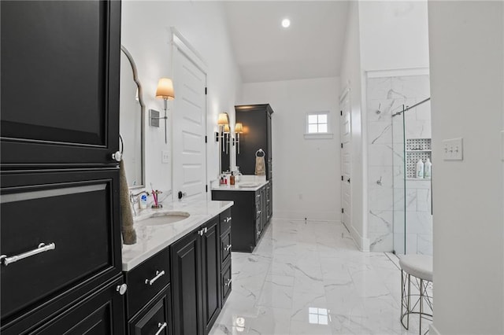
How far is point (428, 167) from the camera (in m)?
3.605
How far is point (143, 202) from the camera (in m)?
2.064
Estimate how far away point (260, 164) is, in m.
5.152
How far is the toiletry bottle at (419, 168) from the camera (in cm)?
361.7
